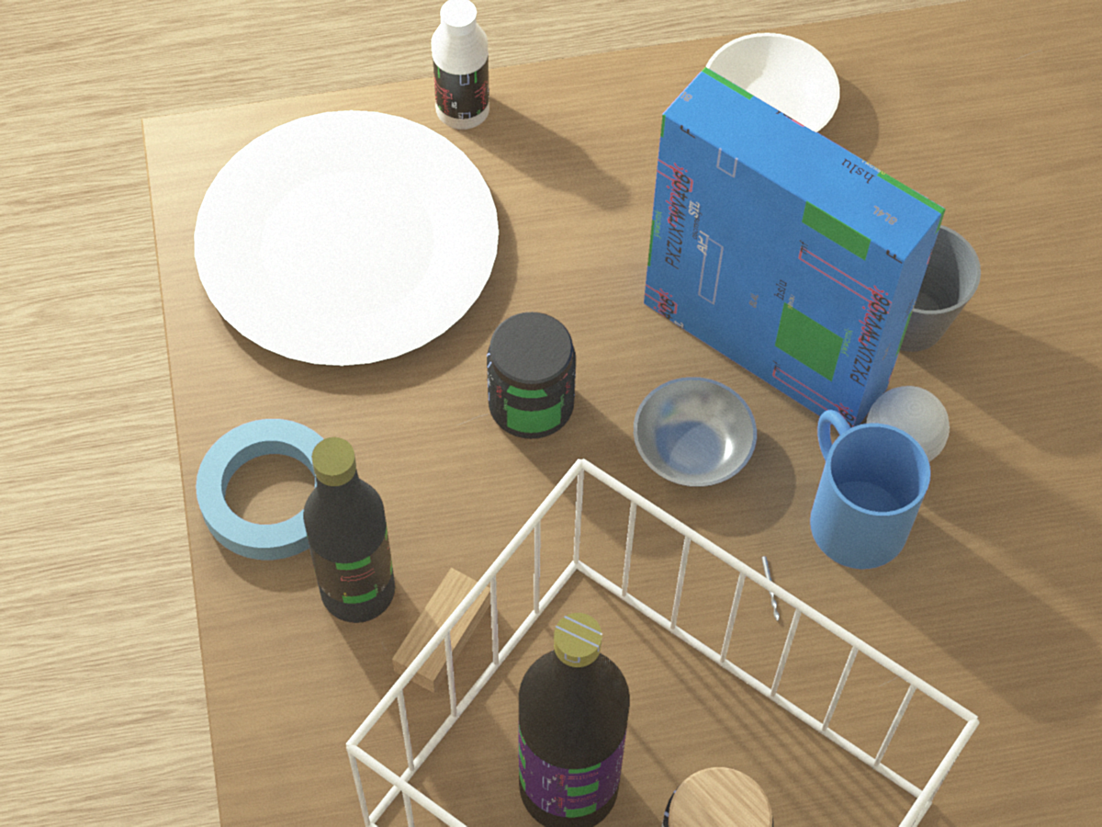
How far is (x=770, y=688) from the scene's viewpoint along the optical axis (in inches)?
61.30

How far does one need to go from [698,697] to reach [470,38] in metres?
0.595

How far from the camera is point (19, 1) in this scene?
2.933 m

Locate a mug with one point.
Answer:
(871,483)

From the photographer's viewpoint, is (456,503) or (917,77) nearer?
(456,503)

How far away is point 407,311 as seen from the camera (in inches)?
67.17

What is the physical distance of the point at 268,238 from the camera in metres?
1.745

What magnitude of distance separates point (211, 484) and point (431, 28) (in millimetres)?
1452

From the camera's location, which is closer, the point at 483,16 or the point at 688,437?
the point at 688,437

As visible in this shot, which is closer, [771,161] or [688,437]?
[771,161]

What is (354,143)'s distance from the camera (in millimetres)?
1784

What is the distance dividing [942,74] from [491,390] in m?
0.551

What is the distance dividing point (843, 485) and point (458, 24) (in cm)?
50.6

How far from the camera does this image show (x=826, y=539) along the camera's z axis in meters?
1.594

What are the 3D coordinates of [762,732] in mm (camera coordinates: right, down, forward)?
(163, 246, 1540)

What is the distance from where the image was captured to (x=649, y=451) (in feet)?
5.377

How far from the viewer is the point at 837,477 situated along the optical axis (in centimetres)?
162.0

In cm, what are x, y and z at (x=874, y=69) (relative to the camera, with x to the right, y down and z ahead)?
(29.9, -31.8, 184.5)
